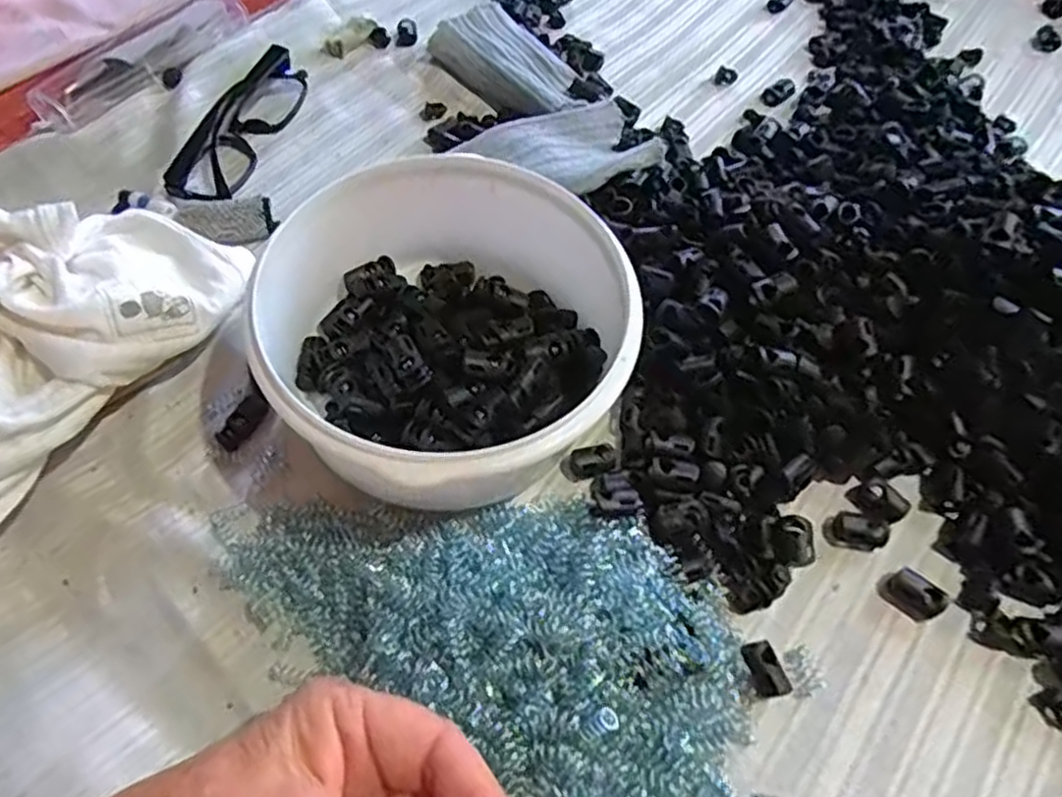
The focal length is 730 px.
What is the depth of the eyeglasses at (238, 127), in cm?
46.2
